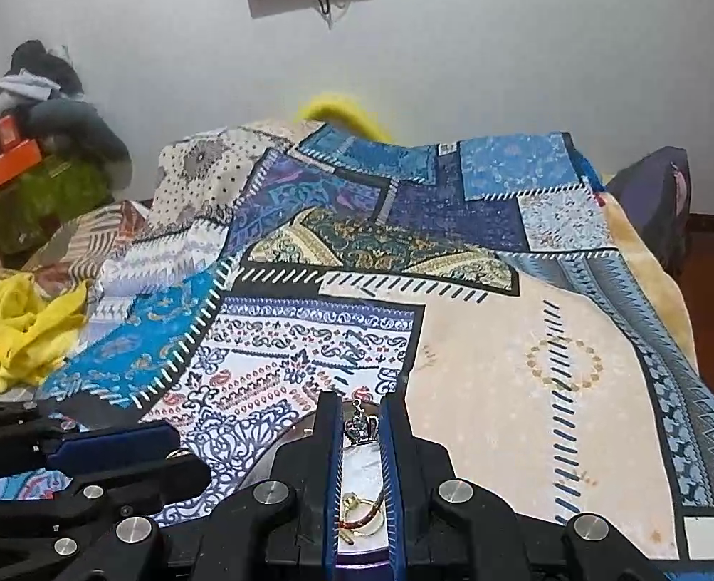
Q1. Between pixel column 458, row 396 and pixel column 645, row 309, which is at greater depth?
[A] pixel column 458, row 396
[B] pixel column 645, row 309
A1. B

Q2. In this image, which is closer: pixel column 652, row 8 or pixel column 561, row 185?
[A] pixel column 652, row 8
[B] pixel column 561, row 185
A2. B

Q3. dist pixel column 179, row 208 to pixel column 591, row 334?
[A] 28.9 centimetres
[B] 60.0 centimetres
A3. B

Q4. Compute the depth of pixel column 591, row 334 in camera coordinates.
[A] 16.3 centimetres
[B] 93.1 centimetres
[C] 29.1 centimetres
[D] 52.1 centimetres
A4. C

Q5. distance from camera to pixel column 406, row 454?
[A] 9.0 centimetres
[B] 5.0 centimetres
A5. A

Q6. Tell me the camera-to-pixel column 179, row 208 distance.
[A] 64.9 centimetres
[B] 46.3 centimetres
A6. A

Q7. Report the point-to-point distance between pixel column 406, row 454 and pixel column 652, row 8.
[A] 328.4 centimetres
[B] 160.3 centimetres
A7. B

